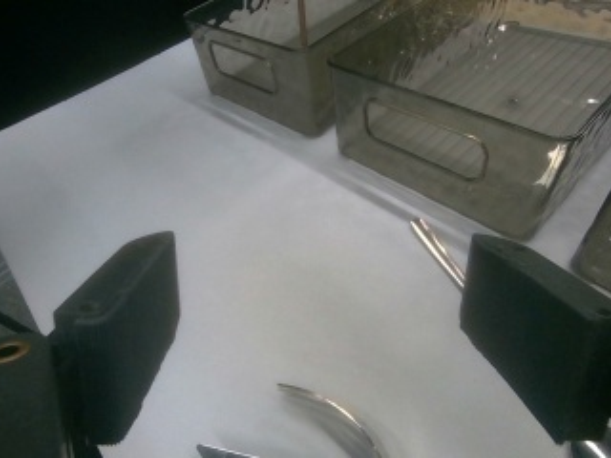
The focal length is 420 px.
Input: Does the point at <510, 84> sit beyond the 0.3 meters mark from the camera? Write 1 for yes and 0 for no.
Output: 1
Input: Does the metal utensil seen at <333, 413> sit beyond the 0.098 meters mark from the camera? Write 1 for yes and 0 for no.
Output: 1
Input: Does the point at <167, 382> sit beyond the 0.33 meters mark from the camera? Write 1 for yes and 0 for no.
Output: 0
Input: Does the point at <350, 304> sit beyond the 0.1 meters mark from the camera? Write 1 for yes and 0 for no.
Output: 1
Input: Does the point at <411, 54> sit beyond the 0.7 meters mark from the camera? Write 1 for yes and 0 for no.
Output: 0
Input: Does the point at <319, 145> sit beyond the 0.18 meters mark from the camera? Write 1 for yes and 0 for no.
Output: 1
